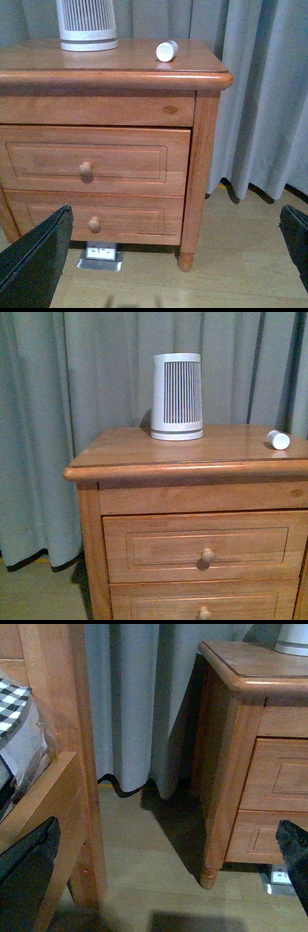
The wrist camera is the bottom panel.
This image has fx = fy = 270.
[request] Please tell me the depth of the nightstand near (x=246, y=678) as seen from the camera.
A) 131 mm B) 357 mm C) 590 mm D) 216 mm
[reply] B
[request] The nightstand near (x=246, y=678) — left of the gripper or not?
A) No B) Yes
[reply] A
